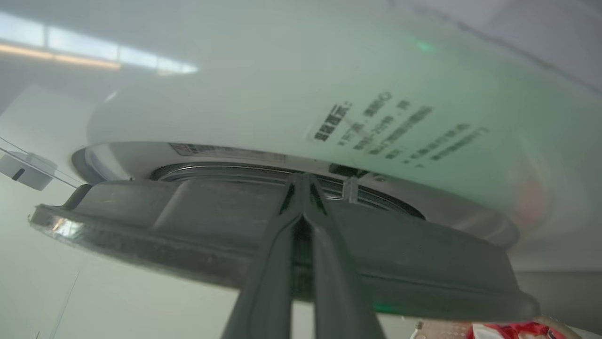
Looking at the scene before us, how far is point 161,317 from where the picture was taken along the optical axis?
1.644 ft

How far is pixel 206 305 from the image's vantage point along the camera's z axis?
1.631ft

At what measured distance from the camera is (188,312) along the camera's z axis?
1.630 feet
